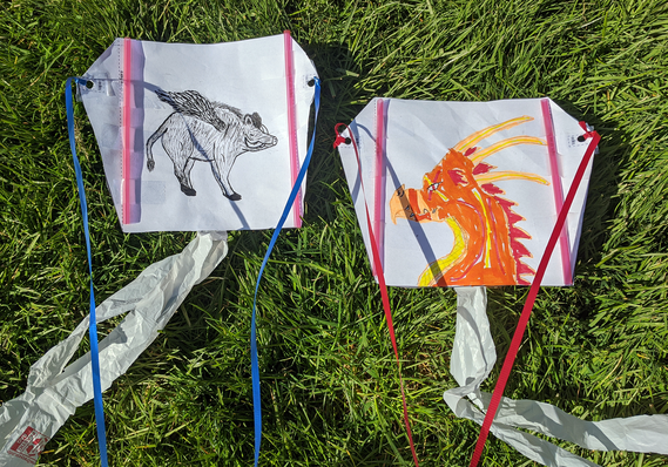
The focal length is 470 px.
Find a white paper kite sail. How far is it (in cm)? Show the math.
Pixel: (467, 188)
Endpoints: (345, 171), (582, 204)
Span in pixels = √((582 − 345)² + (204 − 171)²) = 239 px
Actual span ≈ 27.1 cm
Depth = focal length × actual span / span in pixels = 470 × 27.1 / 239 = 53.3 cm
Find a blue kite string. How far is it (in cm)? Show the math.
Pixel: (257, 284)
Endpoints: (257, 460), (317, 80)
Span in pixels = √((317 − 257)² + (460 − 80)²) = 385 px
Actual span ≈ 40.1 cm
Depth = focal length × actual span / span in pixels = 470 × 40.1 / 385 = 49.0 cm
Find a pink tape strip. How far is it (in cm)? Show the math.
Pixel: (292, 122)
Endpoints: (285, 31), (297, 225)
Span in pixels = √((297 − 285)² + (225 − 31)²) = 194 px
Actual span ≈ 22.0 cm
Depth = focal length × actual span / span in pixels = 470 × 22.0 / 194 = 53.3 cm
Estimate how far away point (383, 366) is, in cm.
52.5
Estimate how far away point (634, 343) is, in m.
0.54
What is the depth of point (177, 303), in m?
0.51
